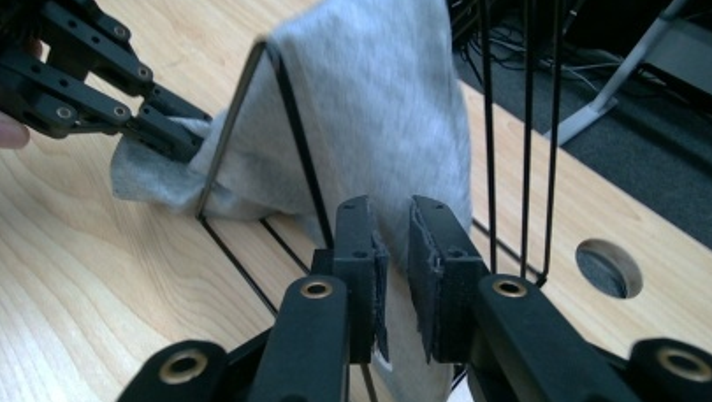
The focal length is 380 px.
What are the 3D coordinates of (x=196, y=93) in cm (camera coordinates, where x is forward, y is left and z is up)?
(34.4, 14.4, 9.7)

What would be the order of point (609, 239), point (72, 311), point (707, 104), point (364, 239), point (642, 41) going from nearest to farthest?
point (364, 239), point (72, 311), point (609, 239), point (642, 41), point (707, 104)

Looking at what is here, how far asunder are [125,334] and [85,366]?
0.02 metres

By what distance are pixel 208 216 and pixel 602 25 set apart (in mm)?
1959

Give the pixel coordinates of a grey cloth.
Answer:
(373, 97)

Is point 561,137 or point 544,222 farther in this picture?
point 561,137

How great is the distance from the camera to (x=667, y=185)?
1299mm

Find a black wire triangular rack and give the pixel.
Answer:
(299, 141)

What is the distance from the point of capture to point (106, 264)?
0.791 feet

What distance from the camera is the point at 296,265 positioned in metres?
0.26

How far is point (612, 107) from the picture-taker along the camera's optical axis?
1526 mm

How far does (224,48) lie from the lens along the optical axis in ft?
1.28

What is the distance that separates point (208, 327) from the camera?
225 mm

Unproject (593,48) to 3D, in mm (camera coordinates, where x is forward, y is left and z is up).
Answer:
(1713, -1075, 693)

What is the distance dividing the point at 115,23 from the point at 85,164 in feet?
0.45

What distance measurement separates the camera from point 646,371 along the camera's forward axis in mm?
53

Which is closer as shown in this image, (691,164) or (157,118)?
(157,118)

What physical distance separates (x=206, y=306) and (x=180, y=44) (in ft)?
0.93

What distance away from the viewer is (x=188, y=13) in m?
0.42
